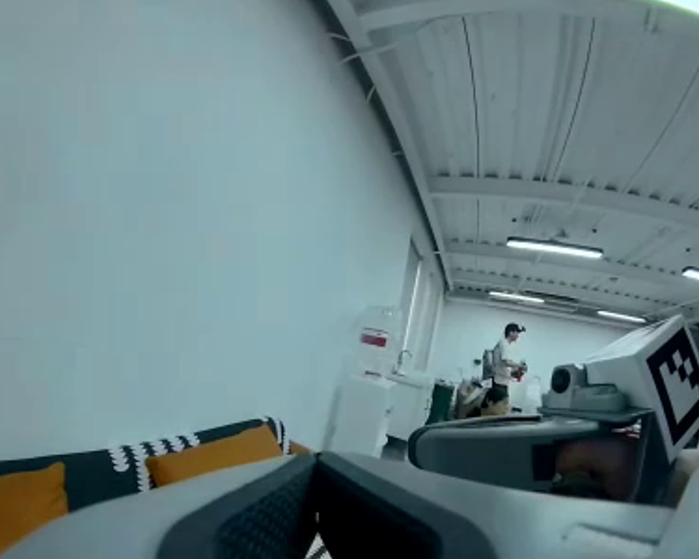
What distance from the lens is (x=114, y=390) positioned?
1.879ft

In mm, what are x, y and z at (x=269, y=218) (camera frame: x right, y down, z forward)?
(-335, -263, 1158)

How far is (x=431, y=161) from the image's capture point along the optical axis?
2967 millimetres

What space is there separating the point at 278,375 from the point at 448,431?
124.3 centimetres

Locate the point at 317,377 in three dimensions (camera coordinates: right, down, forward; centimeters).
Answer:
(-18.3, 58.3, 159.2)

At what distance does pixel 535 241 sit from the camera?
128.91 inches

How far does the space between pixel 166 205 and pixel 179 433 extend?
0.750 m

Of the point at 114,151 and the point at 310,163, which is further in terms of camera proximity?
the point at 310,163

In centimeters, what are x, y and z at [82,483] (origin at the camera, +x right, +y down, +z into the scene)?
(-65.8, 49.5, 39.9)

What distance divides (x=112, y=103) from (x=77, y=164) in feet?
0.653

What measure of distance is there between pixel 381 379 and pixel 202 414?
1.178 meters

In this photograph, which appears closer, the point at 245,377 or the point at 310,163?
the point at 245,377

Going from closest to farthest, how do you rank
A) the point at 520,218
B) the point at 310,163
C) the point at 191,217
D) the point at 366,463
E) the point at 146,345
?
the point at 366,463 < the point at 146,345 < the point at 191,217 < the point at 310,163 < the point at 520,218

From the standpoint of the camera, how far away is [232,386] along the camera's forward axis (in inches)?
38.80

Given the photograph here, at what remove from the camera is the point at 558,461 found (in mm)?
109

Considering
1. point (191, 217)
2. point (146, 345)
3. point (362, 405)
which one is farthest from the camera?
point (362, 405)

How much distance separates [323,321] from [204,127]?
1161 millimetres

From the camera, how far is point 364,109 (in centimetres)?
200.3

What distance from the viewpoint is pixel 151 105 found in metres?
0.642

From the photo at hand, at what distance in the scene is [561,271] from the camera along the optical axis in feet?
14.955

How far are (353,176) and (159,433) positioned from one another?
179.8cm

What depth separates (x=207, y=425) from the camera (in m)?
0.864
